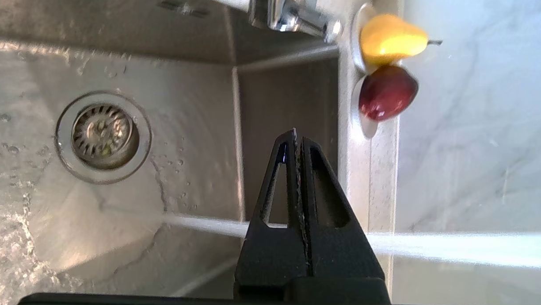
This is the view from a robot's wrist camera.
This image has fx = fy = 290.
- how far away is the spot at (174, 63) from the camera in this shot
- About 0.457 meters.
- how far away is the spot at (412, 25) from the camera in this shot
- About 0.434 meters.
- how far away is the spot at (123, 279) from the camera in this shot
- About 0.413 meters.
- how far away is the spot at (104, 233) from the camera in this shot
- About 0.388 meters.
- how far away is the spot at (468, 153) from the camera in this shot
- About 0.455 meters.
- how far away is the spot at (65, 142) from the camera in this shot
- About 0.346 meters.
